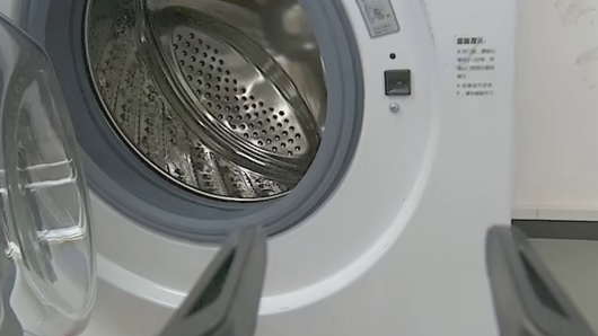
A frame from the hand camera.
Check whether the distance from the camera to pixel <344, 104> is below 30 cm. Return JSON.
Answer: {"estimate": false}
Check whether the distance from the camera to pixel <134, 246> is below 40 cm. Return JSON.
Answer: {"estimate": false}
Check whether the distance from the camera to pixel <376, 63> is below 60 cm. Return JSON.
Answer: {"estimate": true}
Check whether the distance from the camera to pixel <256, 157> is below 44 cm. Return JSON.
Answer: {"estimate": false}
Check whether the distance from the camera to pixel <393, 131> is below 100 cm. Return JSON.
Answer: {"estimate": true}
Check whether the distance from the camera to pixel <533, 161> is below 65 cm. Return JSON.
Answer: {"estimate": false}
